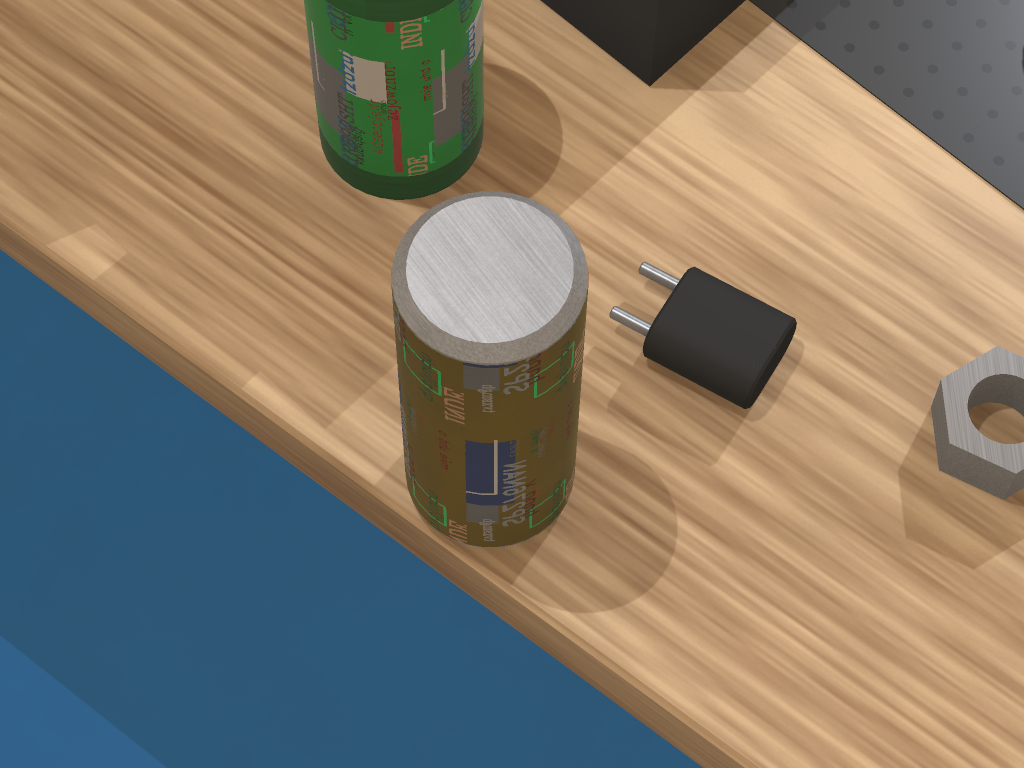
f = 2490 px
which is nearer, the can located at (489,365) or the plug located at (713,334)
Answer: The can is closer.
Give me the depth of the point at (525,187). Give it in millimetres.
Answer: I'd say 833 millimetres.
Guess how far the point at (803,618) is from the lens. Give it in millimetres.
Answer: Close to 765 millimetres.
Tell me how far into the scene the point at (451,229) sits, measured from the camera. Give it in millimetres.
Answer: Roughly 671 millimetres.
What's the z-distance of the point at (386,189) from the camera, in millimetres?
Answer: Roughly 826 millimetres.
what depth is the point at (427,117) at
Give it in millimetres.
Answer: Around 789 millimetres.
Say the depth of the point at (477,298). Give it in millimetres.
Answer: Approximately 662 millimetres.
